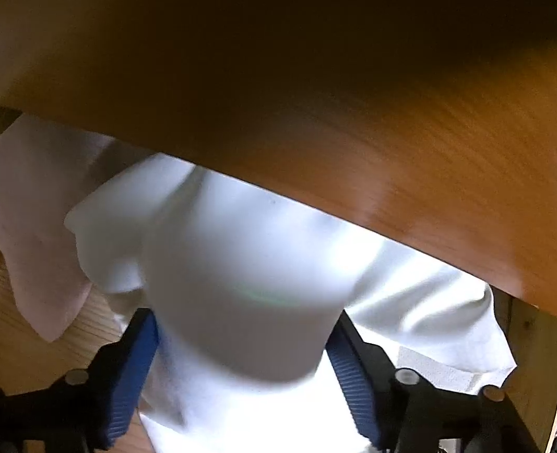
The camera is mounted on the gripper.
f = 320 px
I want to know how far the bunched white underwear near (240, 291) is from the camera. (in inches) About 3.7 inches
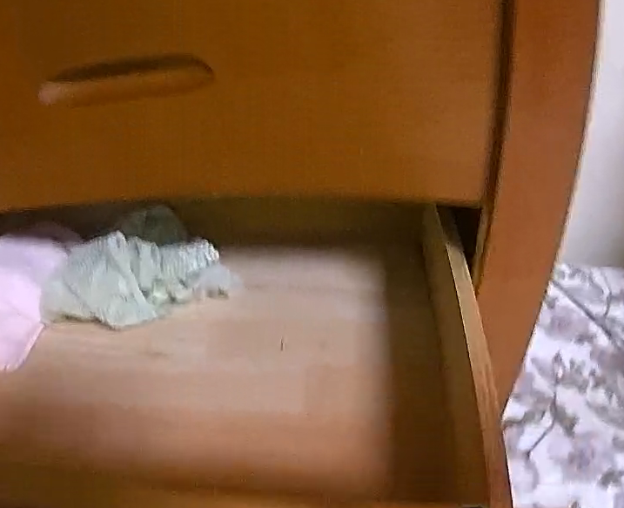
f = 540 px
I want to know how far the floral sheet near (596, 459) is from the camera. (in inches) About 17.5 inches
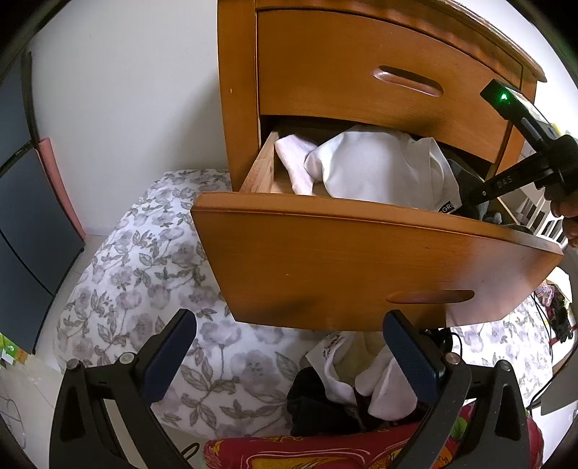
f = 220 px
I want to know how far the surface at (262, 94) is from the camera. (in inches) About 8.9 inches
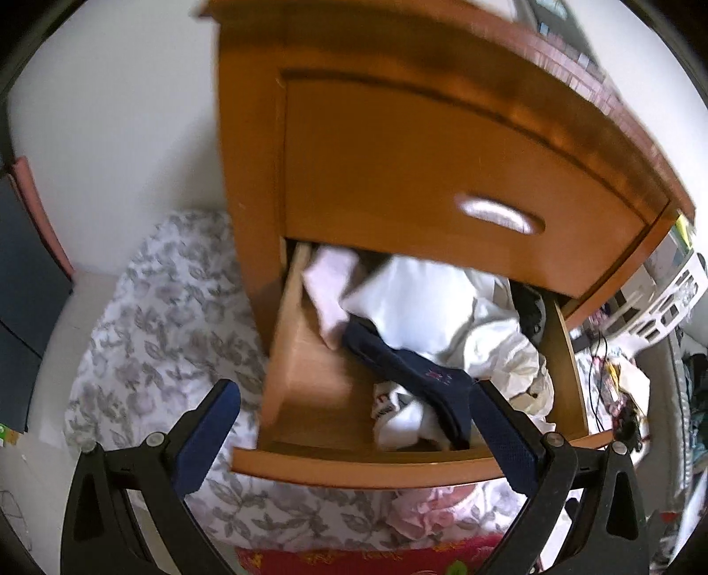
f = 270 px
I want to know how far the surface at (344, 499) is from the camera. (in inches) About 13.3 inches
